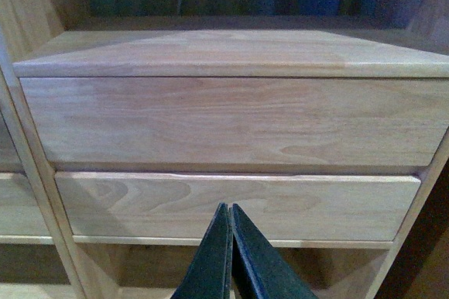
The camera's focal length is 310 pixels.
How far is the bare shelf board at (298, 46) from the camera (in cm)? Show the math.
Physical size ≈ 55.9 cm
Edge pixels: (42, 46), (443, 47)
Apparent size = √((443 - 42)² + (47 - 46)²) = 401 px
Depth = focal length · physical size / apparent size = 310 · 55.9 / 401 = 43.2 cm
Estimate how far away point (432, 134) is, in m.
0.41
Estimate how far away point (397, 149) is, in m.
0.42
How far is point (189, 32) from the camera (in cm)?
49.6
